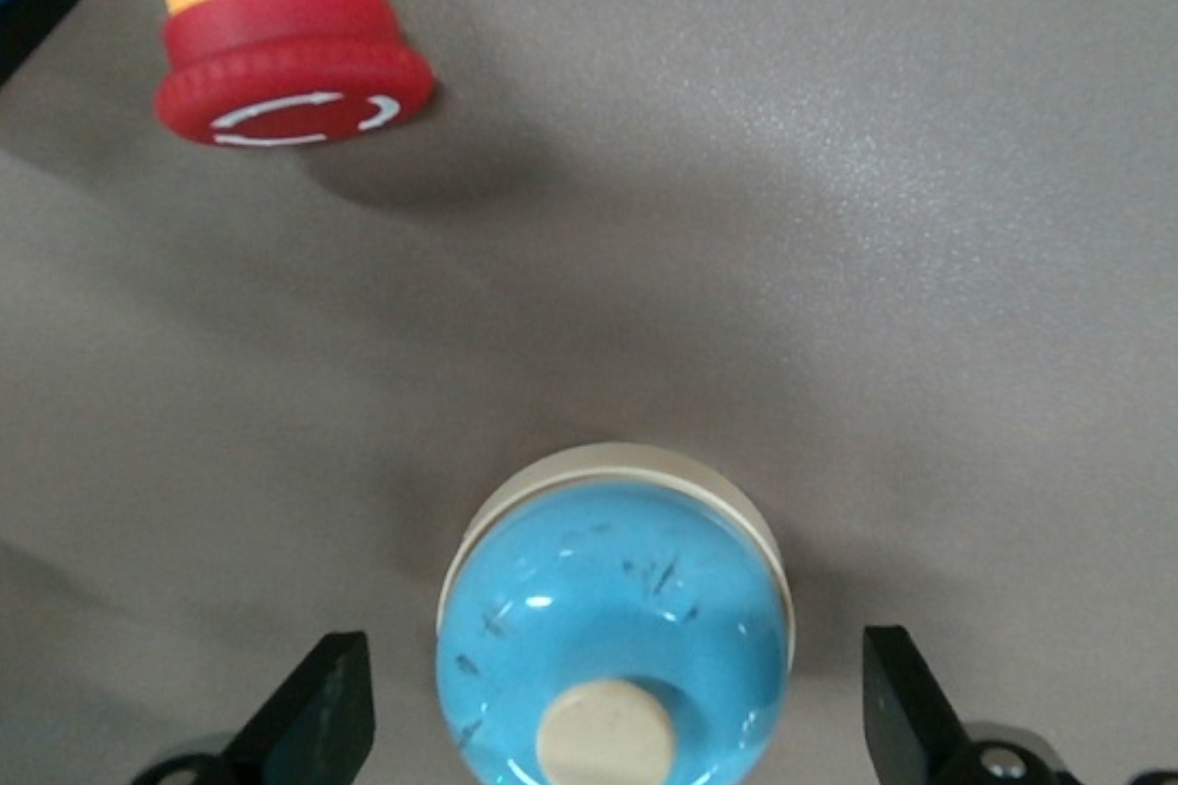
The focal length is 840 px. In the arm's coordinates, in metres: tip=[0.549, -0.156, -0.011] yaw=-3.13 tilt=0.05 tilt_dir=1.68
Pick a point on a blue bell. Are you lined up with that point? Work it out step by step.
Blue bell: at (615, 650)
Where the gripper would land: (616, 643)
Gap right in the image ≈ 0.002 m
Gap up in the image ≈ 0.021 m
Image right, in the arm's axes = (cos(yaw), sin(yaw)) = (cos(-3.13), sin(-3.13)) = (-1.000, -0.012)
Image up, in the arm's axes = (-sin(yaw), cos(yaw)) = (0.012, -1.000)
Move = gap right * image right + gap up * image up = 0.002 * (-1.000, -0.012) + 0.021 * (0.012, -1.000) = (-0.002, -0.021) m
Goal = tip + move = (0.549, -0.156) + (-0.002, -0.021) = (0.547, -0.177) m
Length of the move = sqrt((-0.002)^2 + (-0.021)^2) = 0.021 m
Lined up (within 0.02 m)? 0.021 >= 0.02, so no
